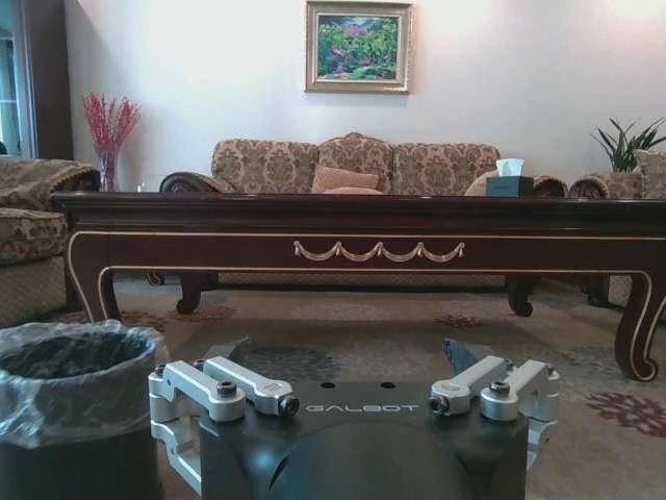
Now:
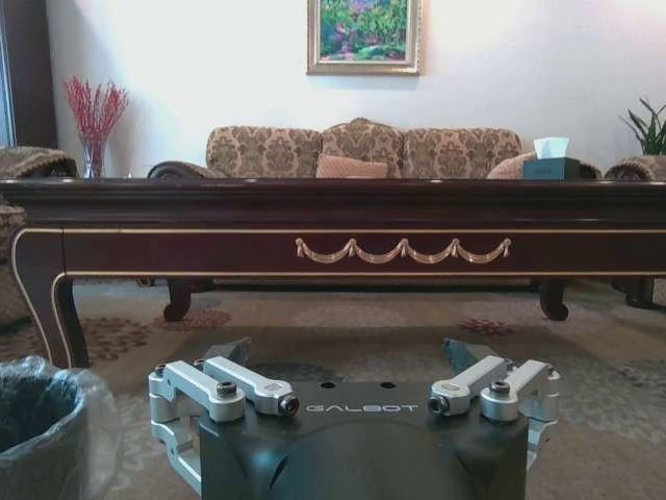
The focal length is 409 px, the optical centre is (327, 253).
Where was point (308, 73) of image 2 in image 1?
[306, 91]
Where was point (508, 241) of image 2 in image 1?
[462, 244]
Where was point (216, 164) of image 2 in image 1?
[221, 173]
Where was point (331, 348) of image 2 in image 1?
[323, 336]
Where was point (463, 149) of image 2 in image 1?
[448, 162]
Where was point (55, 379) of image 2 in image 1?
[127, 335]
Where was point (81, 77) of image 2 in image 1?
[98, 93]
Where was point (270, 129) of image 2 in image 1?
[270, 142]
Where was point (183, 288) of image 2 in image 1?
[194, 286]
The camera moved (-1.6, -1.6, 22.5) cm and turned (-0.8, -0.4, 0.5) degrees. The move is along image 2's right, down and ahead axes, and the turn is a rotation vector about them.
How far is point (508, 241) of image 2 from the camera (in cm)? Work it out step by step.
In image 1: (462, 244)
Lens distortion: small
Without the rotation = (462, 244) rotated by (0.8, 0.4, -0.5) degrees = (465, 237)
Disparity in x = 465 - 508 = -43 px
Pixels from centre = 465 - 327 = 138 px
Depth = (focal length * move right - pixels from centre * move ahead) / disparity = (409 * (-1.6) - 138 * 22.5) / (-43) = (-654.4 - 3105) / (-43) = -3759.4 / (-43) = 87.4 cm
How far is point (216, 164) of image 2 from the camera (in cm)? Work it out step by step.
In image 1: (221, 173)
Lens distortion: small
Without the rotation = (221, 173) rotated by (0.8, 0.4, -0.5) degrees = (223, 168)
Disparity in x = 223 - 216 = 7 px, too small to triangulate
Depth by eye: about 265.0 cm
